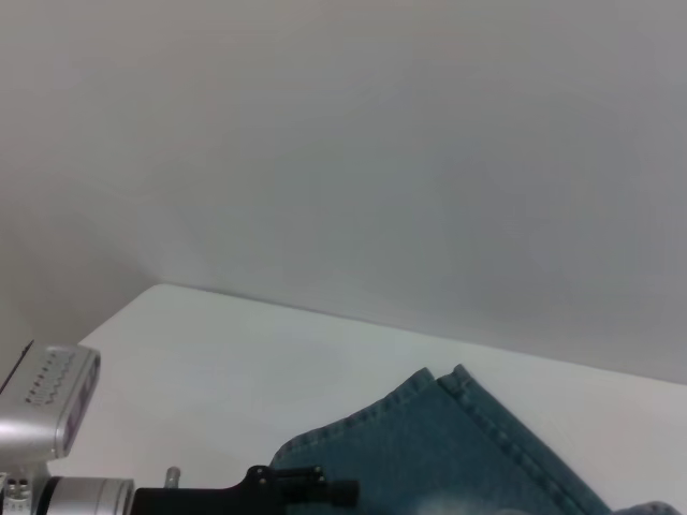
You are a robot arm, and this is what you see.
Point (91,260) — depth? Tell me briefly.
It's about 1.068 m away.

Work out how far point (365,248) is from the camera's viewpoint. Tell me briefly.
0.633 m.

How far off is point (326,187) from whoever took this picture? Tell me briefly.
0.603 m or so.

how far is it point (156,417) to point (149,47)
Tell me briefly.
It's about 0.391 m.

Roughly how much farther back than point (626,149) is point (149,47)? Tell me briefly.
0.203 m, approximately.

